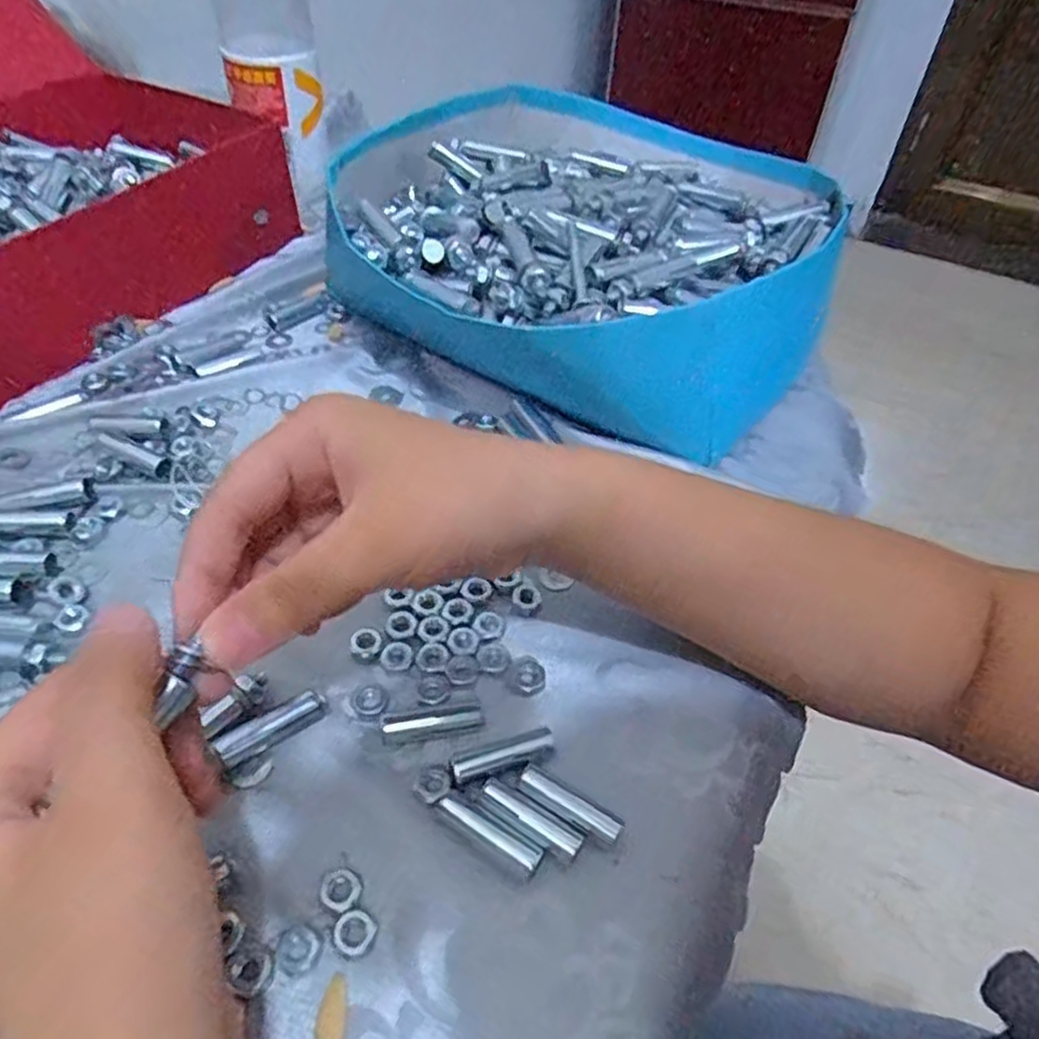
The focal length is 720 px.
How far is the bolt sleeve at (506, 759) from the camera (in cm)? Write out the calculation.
Opposite edges: (449, 775), (553, 738)
True size ~ 4.1 cm
Size in the image = sqrt((553 - 449)**2 + (775 - 738)**2) = 110 px
Distance = focal length * true size / size in the image = 720 * 4.1 / 110 = 26.8 cm
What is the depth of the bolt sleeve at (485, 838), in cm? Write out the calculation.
Opposite edges: (438, 801), (538, 866)
True size ~ 4.1 cm
Size in the image = sqrt((538 - 438)**2 + (866 - 801)**2) = 119 px
Distance = focal length * true size / size in the image = 720 * 4.1 / 119 = 24.8 cm
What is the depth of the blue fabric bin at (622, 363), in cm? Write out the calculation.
Opposite edges: (327, 175), (825, 324)
True size ~ 32.7 cm
Size in the image = sqrt((825 - 327)**2 + (324 - 175)**2) = 520 px
Distance = focal length * true size / size in the image = 720 * 32.7 / 520 = 45.3 cm
